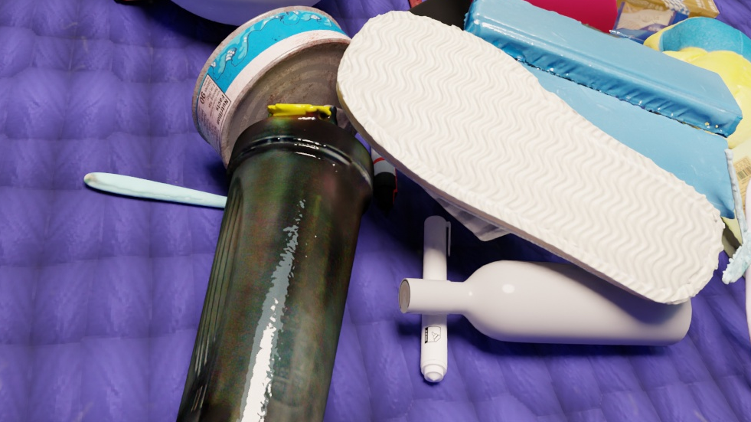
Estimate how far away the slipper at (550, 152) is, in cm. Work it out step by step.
Edge pixels: (352, 37), (704, 288)
True size across the view ≈ 28.4 cm
Apparent size = √((704 − 352)² + (288 − 37)²) = 432 px
Focal length ≈ 700 px
Depth = focal length × true size ÷ apparent size = 700 × 28.4 ÷ 432 = 46.0 cm
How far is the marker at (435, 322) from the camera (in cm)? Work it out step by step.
Edge pixels: (437, 216), (433, 383)
True size across the view ≈ 11.4 cm
Apparent size = √((437 − 433)² + (383 − 216)²) = 167 px
Depth = focal length × true size ÷ apparent size = 700 × 11.4 ÷ 167 = 47.8 cm
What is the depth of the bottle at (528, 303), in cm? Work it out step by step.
Edge pixels: (399, 293), (690, 314)
True size across the view ≈ 19.2 cm
Apparent size = √((690 − 399)² + (314 − 293)²) = 292 px
Depth = focal length × true size ÷ apparent size = 700 × 19.2 ÷ 292 = 46.0 cm
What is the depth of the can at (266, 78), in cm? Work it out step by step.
Edge pixels: (193, 119), (350, 37)
True size across the view ≈ 12.8 cm
Apparent size = √((350 − 193)² + (119 − 37)²) = 177 px
Depth = focal length × true size ÷ apparent size = 700 × 12.8 ÷ 177 = 50.6 cm
